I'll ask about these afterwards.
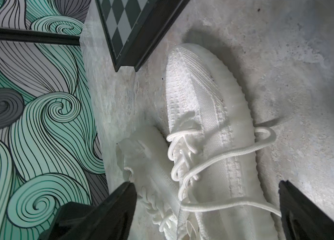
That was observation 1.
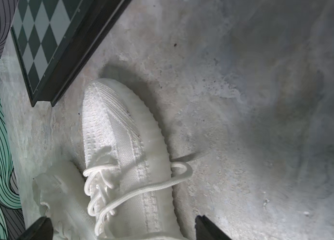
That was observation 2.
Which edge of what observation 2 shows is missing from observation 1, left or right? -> Right
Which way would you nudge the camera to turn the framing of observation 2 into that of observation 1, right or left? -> Left
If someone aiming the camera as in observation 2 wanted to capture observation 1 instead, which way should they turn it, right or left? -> Left
